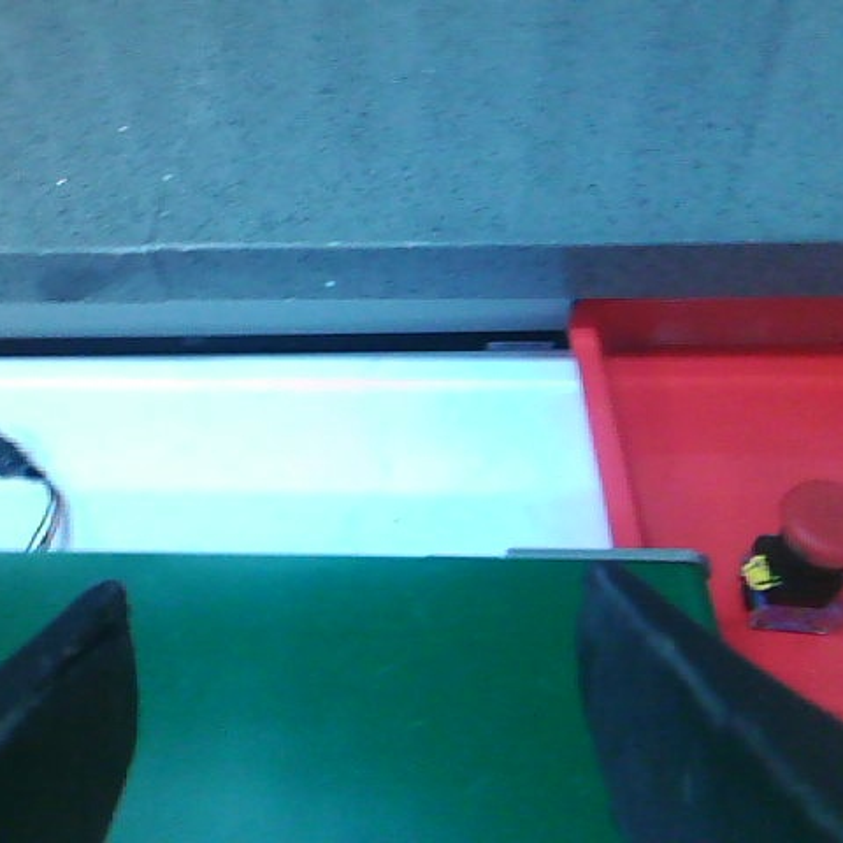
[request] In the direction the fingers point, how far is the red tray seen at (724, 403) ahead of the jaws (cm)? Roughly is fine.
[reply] Roughly 34 centimetres.
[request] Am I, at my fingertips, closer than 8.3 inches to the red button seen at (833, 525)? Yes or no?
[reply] No.
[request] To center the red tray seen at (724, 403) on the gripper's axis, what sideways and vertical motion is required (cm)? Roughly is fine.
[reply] 20 centimetres right, 9 centimetres down.
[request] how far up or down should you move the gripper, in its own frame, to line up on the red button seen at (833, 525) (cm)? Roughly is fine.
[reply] 9 centimetres down.
